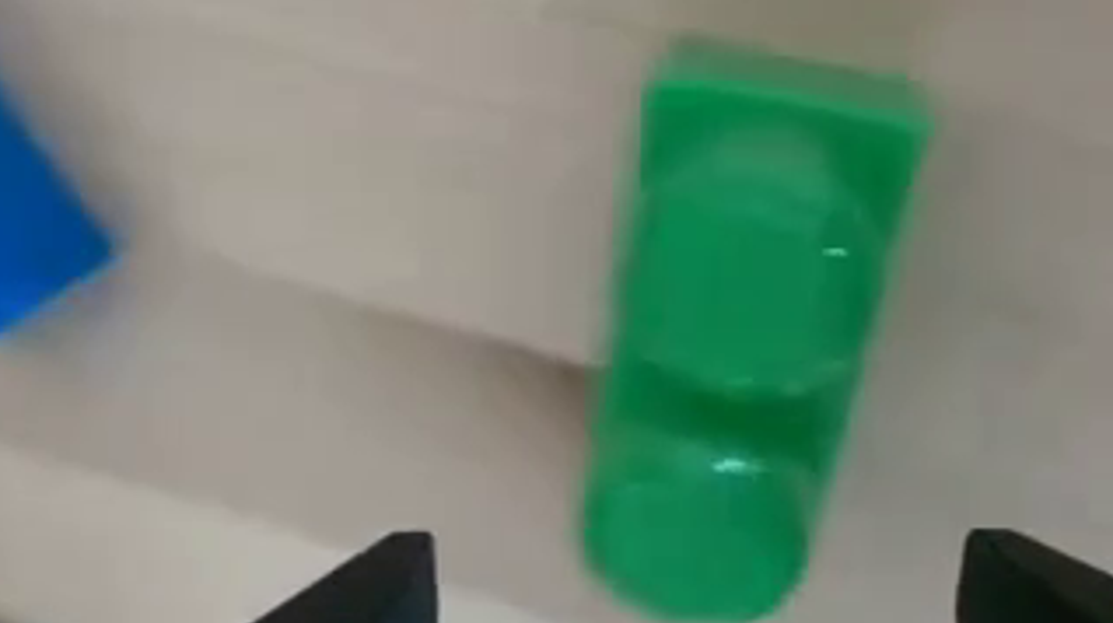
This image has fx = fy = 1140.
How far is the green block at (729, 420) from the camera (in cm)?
13.9
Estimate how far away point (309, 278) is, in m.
0.177
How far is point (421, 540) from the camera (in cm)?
10.4
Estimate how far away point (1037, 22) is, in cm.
13.4
